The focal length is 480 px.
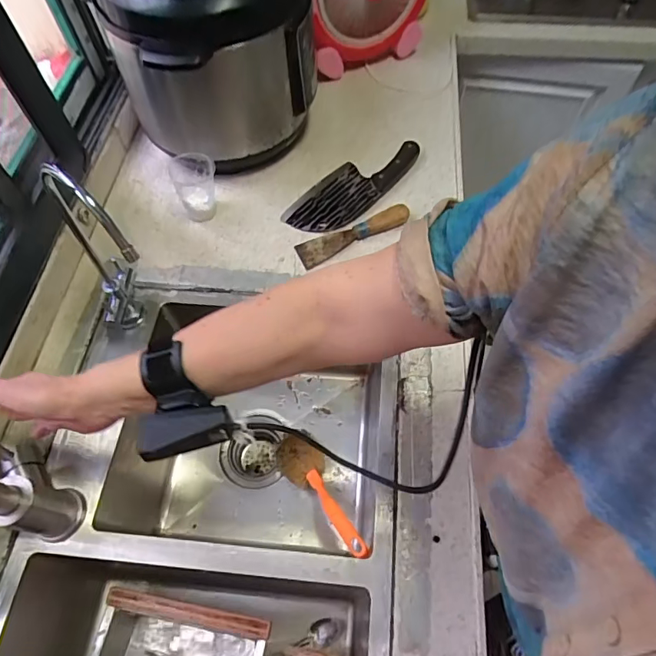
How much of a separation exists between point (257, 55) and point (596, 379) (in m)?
0.59

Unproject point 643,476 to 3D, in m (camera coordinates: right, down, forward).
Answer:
(0.149, 0.070, 0.228)

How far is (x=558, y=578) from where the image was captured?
31.4 centimetres

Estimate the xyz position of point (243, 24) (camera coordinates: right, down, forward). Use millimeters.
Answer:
(-107, -384, 610)

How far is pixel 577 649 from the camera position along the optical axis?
0.948ft

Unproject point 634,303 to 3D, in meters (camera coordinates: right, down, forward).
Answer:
(0.138, -0.011, 0.217)

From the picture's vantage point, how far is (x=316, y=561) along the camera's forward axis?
49.8 cm

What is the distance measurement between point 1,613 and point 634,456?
27.75 inches

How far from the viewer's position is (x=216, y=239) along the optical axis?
0.72 m

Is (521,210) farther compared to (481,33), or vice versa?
(481,33)

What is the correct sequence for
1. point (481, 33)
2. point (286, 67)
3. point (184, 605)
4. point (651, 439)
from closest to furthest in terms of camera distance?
point (651, 439) → point (184, 605) → point (286, 67) → point (481, 33)

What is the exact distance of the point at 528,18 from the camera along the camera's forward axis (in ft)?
3.30

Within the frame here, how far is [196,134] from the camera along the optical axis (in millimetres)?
785

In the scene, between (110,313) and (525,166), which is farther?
(110,313)

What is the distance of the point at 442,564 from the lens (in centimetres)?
49.4

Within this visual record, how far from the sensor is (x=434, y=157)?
786 mm

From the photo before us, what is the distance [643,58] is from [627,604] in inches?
44.96

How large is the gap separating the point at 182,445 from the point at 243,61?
0.51 metres

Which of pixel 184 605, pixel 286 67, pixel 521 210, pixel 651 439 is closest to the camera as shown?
pixel 651 439

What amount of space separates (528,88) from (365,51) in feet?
1.30

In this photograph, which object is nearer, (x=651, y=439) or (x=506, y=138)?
(x=651, y=439)

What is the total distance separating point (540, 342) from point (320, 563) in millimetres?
355

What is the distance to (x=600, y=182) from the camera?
21.6 centimetres
